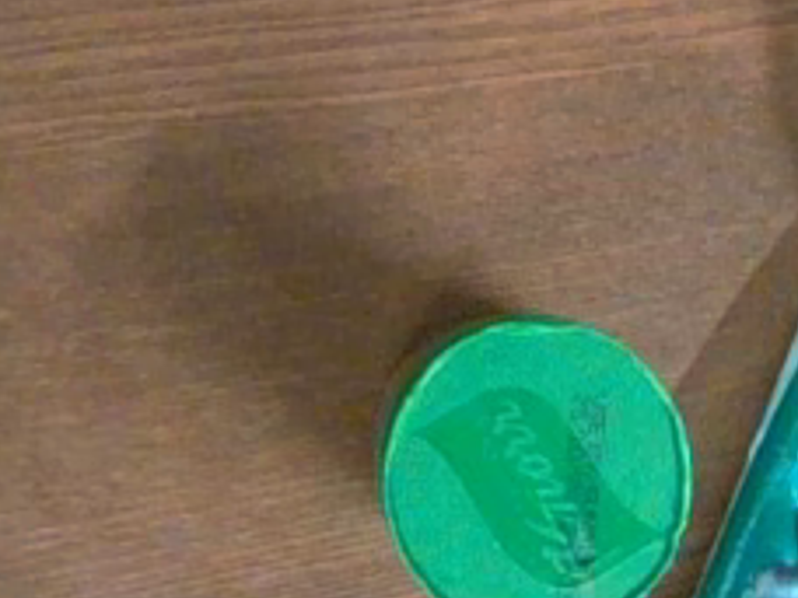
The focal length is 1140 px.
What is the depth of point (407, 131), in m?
0.332
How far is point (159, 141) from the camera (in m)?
0.324
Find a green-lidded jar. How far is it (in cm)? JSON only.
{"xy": [533, 431], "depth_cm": 24.4}
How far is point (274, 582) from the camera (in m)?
0.307
